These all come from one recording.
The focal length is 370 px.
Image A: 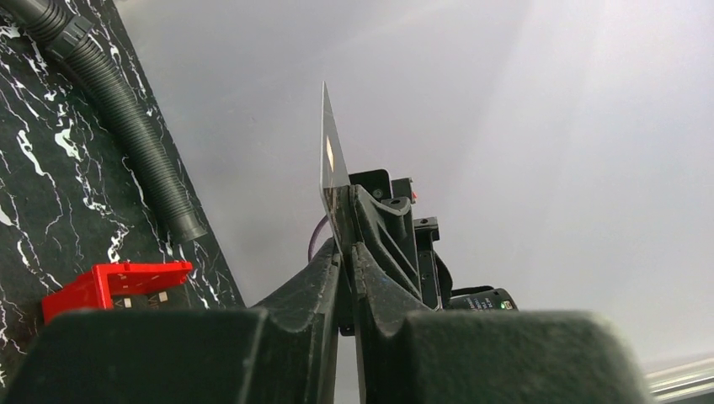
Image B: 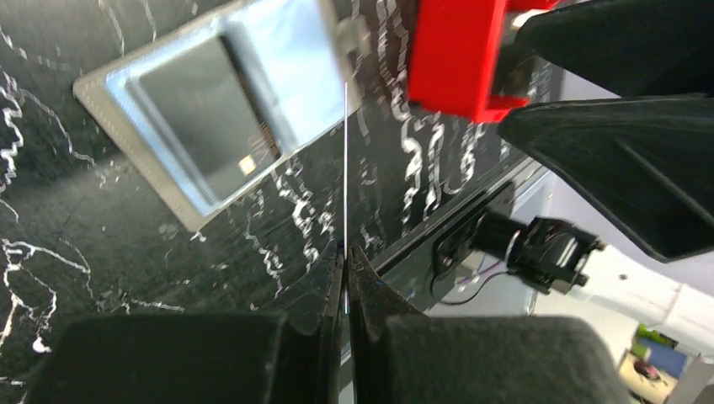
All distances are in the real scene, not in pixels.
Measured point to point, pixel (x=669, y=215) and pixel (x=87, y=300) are 287 millimeters apart.
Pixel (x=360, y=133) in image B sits 311 millimeters from the camera.
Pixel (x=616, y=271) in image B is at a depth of 396 millimeters.
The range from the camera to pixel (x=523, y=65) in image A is 603 millimeters.
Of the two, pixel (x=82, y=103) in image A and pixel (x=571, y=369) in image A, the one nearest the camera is pixel (x=571, y=369) in image A.
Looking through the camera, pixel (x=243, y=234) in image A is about 717 millimeters away.
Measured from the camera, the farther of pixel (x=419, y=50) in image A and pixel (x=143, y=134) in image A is pixel (x=419, y=50) in image A.
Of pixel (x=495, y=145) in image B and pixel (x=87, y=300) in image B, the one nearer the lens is pixel (x=87, y=300) in image B.
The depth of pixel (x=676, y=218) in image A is 617 millimeters.
